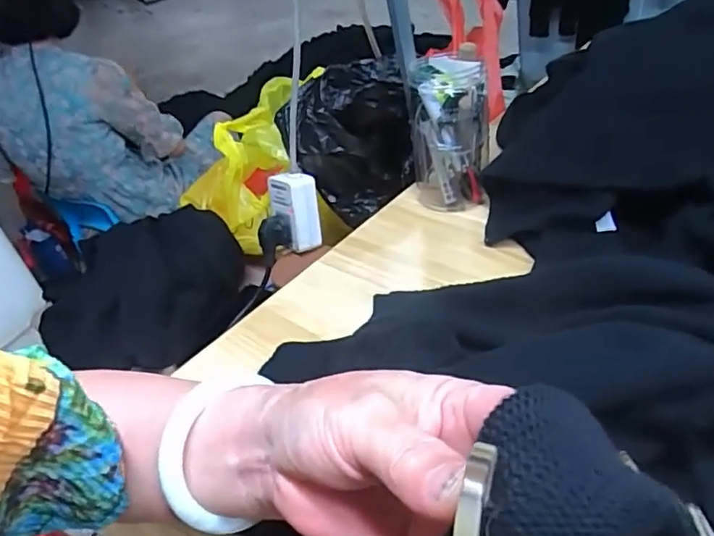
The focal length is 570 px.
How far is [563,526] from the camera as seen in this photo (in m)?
0.12

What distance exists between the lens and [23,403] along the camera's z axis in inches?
8.26

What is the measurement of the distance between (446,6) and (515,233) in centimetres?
41.8

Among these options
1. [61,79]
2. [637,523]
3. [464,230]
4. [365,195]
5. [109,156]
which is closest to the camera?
[637,523]

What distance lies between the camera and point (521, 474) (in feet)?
0.42

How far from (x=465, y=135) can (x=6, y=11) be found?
4.397 ft

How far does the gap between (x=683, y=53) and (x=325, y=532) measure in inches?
19.50

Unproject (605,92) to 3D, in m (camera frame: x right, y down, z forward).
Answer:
(0.230, -0.163, 0.531)

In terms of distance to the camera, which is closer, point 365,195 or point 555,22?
point 365,195

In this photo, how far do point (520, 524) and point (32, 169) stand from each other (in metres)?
1.57

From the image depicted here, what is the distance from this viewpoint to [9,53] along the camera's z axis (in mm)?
1287

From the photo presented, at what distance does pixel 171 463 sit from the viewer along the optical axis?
250 millimetres

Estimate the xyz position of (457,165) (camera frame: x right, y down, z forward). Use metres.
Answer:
(0.108, -0.110, 0.614)

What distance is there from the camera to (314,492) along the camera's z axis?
0.20m

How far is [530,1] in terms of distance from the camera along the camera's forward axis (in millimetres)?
2092

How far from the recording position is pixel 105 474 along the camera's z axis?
0.25 metres

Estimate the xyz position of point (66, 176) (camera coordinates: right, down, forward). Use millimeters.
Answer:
(-710, -224, 1399)

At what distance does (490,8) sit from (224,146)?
1.387ft

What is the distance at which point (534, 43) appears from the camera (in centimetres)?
228.3

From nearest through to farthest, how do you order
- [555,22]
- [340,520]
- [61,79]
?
[340,520] < [61,79] < [555,22]

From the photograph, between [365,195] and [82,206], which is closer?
[365,195]

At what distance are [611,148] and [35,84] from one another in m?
1.29

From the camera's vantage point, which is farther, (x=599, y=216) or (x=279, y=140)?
(x=279, y=140)
